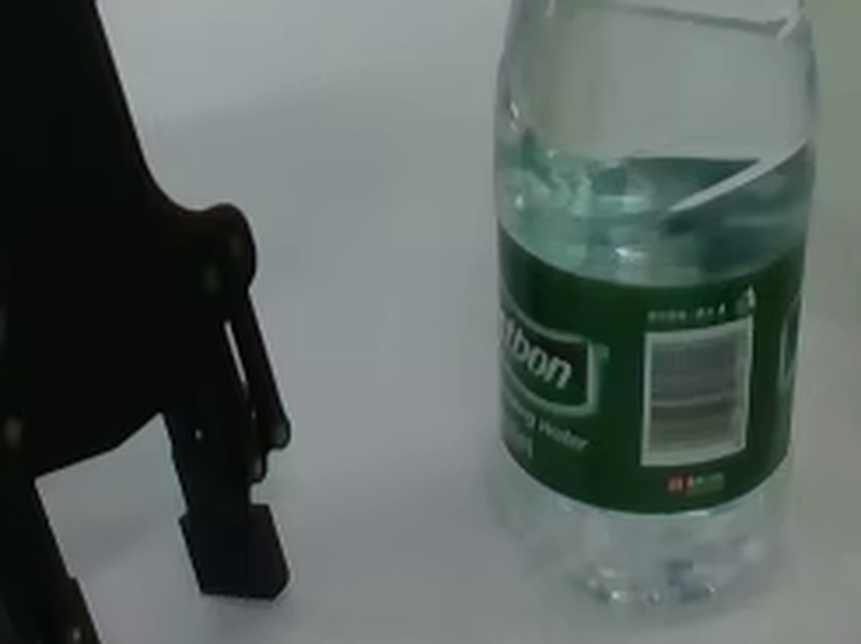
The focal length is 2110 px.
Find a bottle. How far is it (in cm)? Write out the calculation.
Position in the image: (656, 85)
Edge pixels: (498, 148), (809, 151)
Size in the image = √((809 - 498)² + (151 - 148)²) = 311 px
Real size ≈ 5.6 cm
Distance from the camera = focal length · real size / size in the image = 2110 · 5.6 / 311 = 38.0 cm
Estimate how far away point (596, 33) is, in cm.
36.8
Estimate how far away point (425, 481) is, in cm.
46.7
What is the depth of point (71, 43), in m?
0.35
